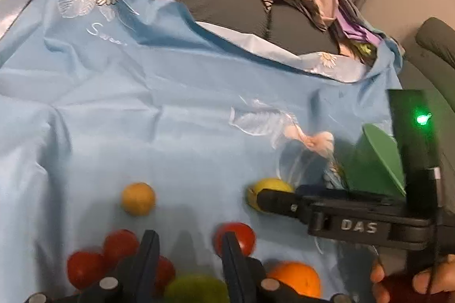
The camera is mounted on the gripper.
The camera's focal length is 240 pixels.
camera-to-small green oval fruit at <196, 297> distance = 12.5 cm
larger camera distance the round orange or the light blue flowered cloth = the light blue flowered cloth
camera-nearest of the small tan round fruit at <138, 198> and the tilted green plastic bowl = the small tan round fruit
d(the small tan round fruit at <138, 198>, the small green oval fruit at <196, 297>) = 8.3 cm
